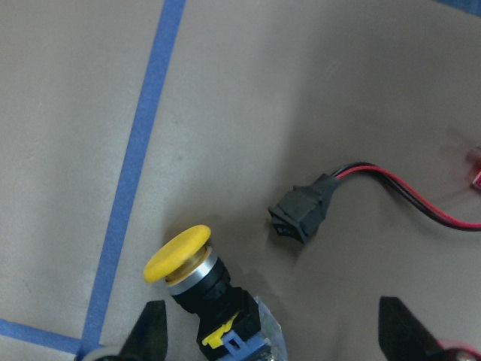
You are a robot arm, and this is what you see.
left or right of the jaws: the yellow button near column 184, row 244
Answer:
Left
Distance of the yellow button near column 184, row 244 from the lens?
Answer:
Approx. 6.3in
